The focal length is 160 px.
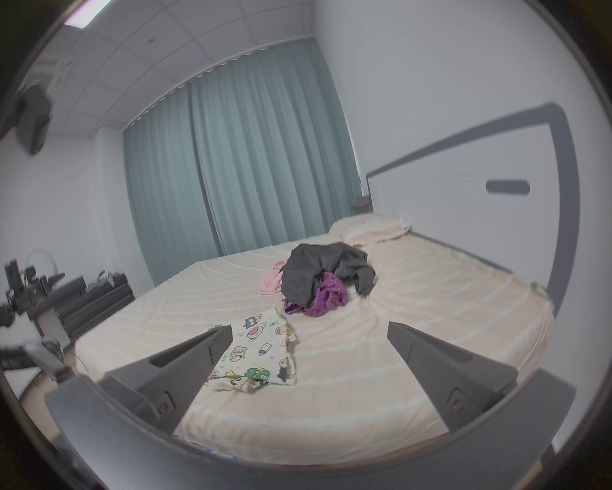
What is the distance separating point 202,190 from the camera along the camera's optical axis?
172.8 centimetres

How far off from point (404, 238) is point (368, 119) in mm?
958

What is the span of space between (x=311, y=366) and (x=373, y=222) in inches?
35.79

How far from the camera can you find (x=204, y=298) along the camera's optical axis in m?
0.725

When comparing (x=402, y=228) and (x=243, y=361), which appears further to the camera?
(x=402, y=228)

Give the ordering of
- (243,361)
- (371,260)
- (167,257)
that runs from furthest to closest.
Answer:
(167,257), (371,260), (243,361)

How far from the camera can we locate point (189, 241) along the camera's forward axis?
6.052ft

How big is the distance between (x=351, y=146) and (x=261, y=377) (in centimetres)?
198.5

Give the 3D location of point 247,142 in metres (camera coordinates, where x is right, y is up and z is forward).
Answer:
(-0.639, 1.131, 1.582)

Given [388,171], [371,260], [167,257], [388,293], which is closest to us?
[388,293]

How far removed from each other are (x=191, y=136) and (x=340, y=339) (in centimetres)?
247.0

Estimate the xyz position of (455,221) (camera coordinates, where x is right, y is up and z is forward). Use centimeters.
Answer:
(60.6, 9.9, 52.0)

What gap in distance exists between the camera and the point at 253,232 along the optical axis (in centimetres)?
181.3

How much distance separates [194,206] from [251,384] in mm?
2077

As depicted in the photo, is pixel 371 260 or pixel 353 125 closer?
pixel 371 260

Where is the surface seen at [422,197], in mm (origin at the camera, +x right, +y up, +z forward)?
(595, 247, 718)

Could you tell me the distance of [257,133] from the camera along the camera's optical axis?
1.556 meters

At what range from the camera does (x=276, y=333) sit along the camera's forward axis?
1.237ft

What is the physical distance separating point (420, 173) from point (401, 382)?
0.854m

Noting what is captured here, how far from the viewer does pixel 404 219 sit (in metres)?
0.934

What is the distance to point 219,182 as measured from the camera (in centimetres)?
168.7

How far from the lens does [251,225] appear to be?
1796 millimetres
